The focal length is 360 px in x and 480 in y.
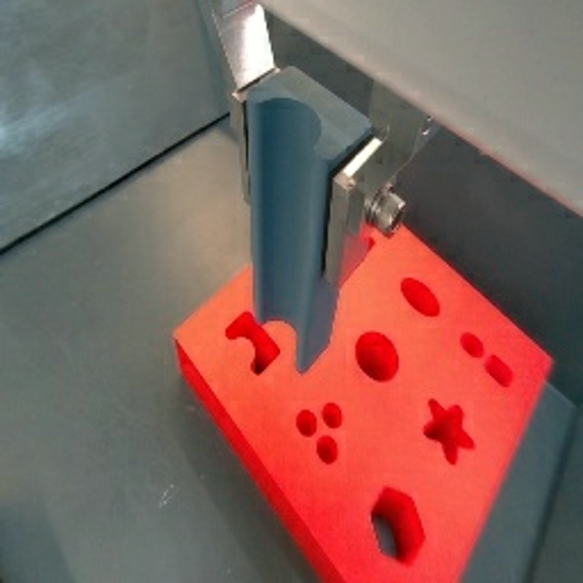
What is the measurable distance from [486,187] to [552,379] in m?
0.16

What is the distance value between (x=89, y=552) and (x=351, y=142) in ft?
0.90

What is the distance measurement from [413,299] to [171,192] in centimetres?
29.1

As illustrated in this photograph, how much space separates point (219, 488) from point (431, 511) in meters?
0.16

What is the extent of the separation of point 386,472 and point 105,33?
18.30 inches

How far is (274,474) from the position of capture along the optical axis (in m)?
0.24

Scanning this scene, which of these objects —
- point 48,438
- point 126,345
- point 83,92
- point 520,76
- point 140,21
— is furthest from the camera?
point 140,21

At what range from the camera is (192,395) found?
12.30 inches

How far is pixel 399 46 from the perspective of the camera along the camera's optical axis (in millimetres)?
77

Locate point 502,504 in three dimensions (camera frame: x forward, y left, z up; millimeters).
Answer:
(293, -181, -133)

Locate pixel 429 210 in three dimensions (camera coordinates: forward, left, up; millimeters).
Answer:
(385, -157, 66)

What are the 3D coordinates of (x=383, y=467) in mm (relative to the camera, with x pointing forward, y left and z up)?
(248, -69, -93)

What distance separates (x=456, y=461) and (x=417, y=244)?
16.2 centimetres

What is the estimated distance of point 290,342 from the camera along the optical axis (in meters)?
0.29

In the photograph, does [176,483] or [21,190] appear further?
[21,190]

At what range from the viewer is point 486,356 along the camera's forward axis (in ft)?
0.99

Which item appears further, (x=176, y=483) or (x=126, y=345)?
(x=126, y=345)

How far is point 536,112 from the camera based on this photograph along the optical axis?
6.3 centimetres

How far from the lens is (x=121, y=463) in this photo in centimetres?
28.0

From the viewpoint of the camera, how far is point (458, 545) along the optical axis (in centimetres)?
22.9

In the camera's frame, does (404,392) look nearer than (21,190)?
Yes

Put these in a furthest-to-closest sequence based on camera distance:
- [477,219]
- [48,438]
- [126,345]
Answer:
[477,219]
[126,345]
[48,438]

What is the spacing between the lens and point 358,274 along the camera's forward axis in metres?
0.33
